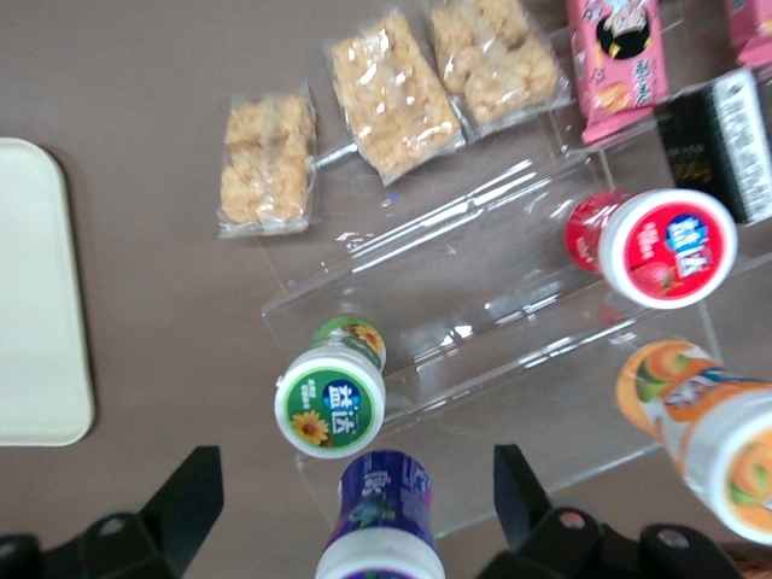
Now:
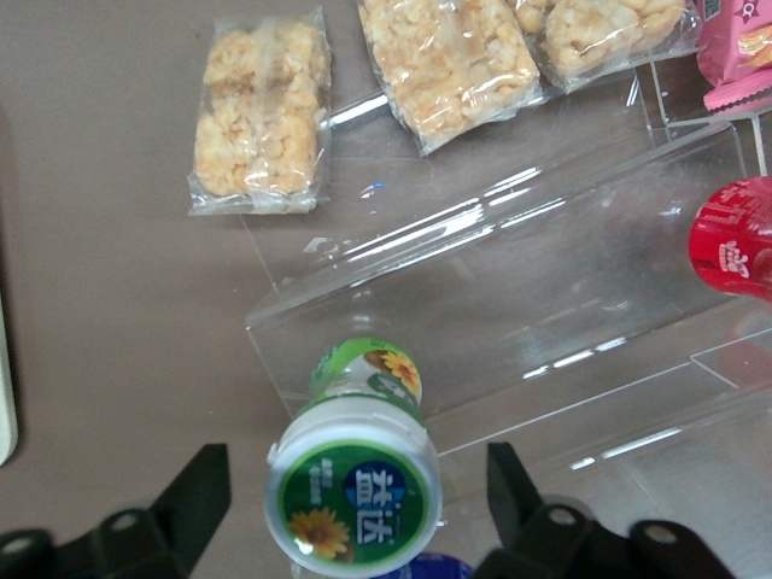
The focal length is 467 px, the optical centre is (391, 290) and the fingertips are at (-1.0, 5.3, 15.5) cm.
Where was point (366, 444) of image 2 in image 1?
[334, 369]
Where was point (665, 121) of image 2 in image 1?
[563, 149]
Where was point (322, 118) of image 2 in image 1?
[310, 163]
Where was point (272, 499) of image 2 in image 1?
[280, 406]
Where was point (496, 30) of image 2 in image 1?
[428, 96]
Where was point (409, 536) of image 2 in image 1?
[364, 428]
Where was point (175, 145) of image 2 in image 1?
[206, 188]
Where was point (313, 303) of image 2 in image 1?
[308, 294]
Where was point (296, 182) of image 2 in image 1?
[292, 211]
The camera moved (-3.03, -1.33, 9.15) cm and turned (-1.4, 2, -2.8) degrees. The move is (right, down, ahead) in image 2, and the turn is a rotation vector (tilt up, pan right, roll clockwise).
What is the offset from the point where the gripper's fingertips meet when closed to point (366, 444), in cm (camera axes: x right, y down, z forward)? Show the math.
In image 1: (334, 369)
Lens distortion: small
Corrected for the turn = (334, 369) rotated by (1.4, -2, 2.8) degrees = (314, 354)
Parallax in y = 354 - 444 = -90 px
Pixels from centre = 354 - 290 = 64 px
Depth = (focal length · move down - pixels from centre · move ahead) / parallax = (467 · (-1.33) - 64 · 9.15) / (-90) = (-621.11 - 585.6) / (-90) = -1206.71 / (-90) = 13.4 cm
Right of the camera = (x - centre x) · depth / focal length = (366 - 391) · 13.4 / 467 = -0.7 cm
Down from the camera = (y - centre y) · depth / focal length = (444 - 290) · 13.4 / 467 = 4.4 cm
From the fingertips = (right, down, depth) - fingertips = (-0.7, 4.4, 13.4) - (-1.0, 5.3, 15.5) = (0.3, -0.9, -2.1) cm
Between the fingers? maybe
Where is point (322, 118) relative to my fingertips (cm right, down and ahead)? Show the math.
In image 1: (310, 163)
Lens distortion: small
Corrected for the turn = (310, 163) rotated by (1.4, -2, 2.8) degrees = (299, 146)
Parallax in y = 146 - 118 = 28 px
Pixels from centre = 146 - 290 = -144 px
Depth = (focal length · move down - pixels from centre · move ahead) / parallax = (467 · (-1.33) - (-144) · 9.15) / 28 = (-621.11 - (-1317.6)) / 28 = 696.49 / 28 = 24.9 cm
Right of the camera = (x - centre x) · depth / focal length = (322 - 391) · 24.9 / 467 = -3.7 cm
Down from the camera = (y - centre y) · depth / focal length = (118 - 290) · 24.9 / 467 = -9.2 cm
From the fingertips = (right, down, depth) - fingertips = (-3.7, -9.2, 24.9) - (-1.0, 5.3, 15.5) = (-2.7, -14.5, 9.4) cm
Between the fingers? no
